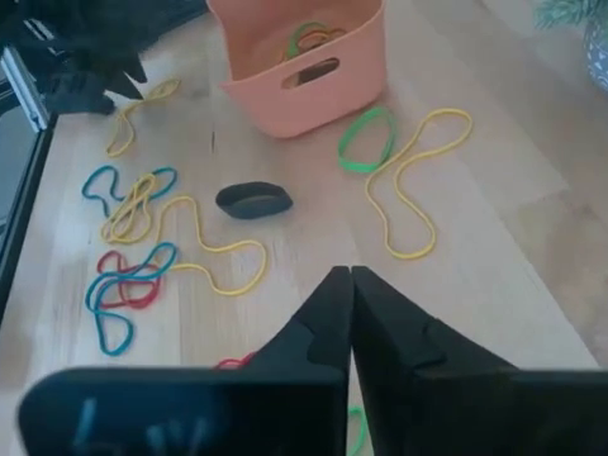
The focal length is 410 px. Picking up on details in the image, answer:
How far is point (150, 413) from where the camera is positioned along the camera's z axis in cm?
3.4

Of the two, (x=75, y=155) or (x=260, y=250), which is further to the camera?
(x=75, y=155)

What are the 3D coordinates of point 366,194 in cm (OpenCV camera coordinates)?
(4.7, -2.5, 30.9)

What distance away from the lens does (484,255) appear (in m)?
0.25

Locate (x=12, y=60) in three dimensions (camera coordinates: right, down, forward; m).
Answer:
(-0.389, -0.224, 0.547)

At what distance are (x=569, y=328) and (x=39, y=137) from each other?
618 millimetres

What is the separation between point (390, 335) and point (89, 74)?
433 mm

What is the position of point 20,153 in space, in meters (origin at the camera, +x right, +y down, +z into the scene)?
(-0.369, -0.097, 0.536)

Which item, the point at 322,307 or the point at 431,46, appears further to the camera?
the point at 431,46

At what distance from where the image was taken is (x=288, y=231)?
0.32m

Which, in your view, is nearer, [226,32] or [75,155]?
[226,32]

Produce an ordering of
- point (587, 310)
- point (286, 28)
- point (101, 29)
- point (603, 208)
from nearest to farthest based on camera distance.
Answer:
point (587, 310) → point (603, 208) → point (101, 29) → point (286, 28)

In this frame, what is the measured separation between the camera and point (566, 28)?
1.088 feet

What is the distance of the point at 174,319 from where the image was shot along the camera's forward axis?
0.30 meters

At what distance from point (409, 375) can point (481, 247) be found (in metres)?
0.21

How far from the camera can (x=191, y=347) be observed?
287mm

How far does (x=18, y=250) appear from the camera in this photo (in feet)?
1.40

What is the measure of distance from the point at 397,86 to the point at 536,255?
195 millimetres

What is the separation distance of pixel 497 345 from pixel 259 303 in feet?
0.50

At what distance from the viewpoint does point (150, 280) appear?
33.5 centimetres

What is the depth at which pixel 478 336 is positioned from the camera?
227 millimetres

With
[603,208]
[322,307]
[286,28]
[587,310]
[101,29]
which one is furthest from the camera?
[286,28]

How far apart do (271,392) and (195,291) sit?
293 mm
